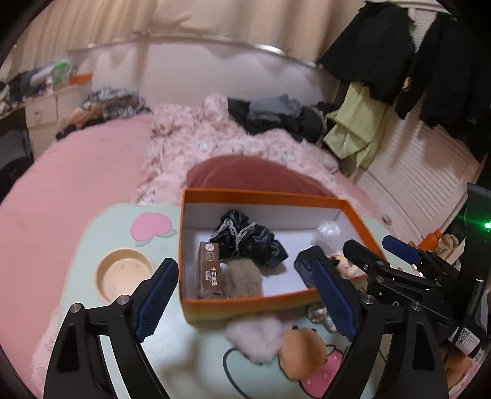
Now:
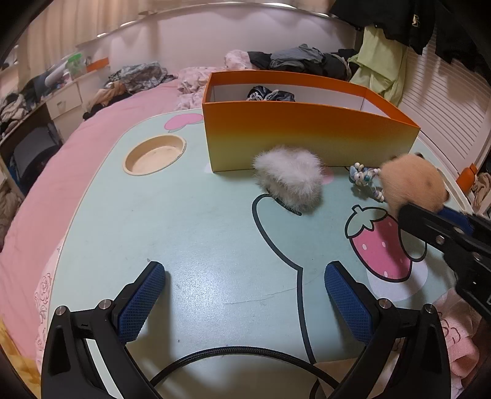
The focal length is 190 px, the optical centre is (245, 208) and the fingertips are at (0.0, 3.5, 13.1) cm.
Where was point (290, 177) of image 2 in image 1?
[255, 353]
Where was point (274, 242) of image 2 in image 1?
[241, 388]
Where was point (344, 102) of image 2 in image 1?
[319, 218]
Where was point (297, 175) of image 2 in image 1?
[262, 351]
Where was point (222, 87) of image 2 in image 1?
[196, 205]
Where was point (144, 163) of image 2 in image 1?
[114, 280]
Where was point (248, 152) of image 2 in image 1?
[220, 315]
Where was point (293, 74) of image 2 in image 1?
[273, 195]
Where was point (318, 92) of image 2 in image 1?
[293, 211]
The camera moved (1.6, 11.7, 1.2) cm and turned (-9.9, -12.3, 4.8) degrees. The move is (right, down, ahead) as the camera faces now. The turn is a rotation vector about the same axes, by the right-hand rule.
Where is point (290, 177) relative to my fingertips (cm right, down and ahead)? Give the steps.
Match in image 1: (255, 353)
Lens distortion: too large to triangulate
Depth: about 12.8 cm
Right of the camera = (x - centre x) * depth / focal length = (290 - 245) * 12.8 / 190 = 3.0 cm
Down from the camera = (y - centre y) * depth / focal length = (177 - 208) * 12.8 / 190 = -2.1 cm
Offset = (right, down, depth) - fingertips = (3.0, -2.1, 12.8) - (0.0, 3.5, 13.1) = (3.0, -5.6, -0.3) cm
If I closed now, would that point be between the fingertips? no
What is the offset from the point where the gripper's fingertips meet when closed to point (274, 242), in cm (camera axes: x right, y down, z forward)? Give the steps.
Match in image 1: (241, 388)
Lens distortion: too large to triangulate
Depth: about 12.6 cm
Right of the camera = (x - centre x) * depth / focal length = (274 - 245) * 12.6 / 190 = 1.9 cm
Down from the camera = (y - centre y) * depth / focal length = (242 - 208) * 12.6 / 190 = 2.3 cm
Offset = (right, down, depth) - fingertips = (1.9, 2.3, 12.6) - (0.0, 3.5, 13.1) = (1.9, -1.2, -0.5) cm
If I closed now, would that point be between the fingertips? maybe
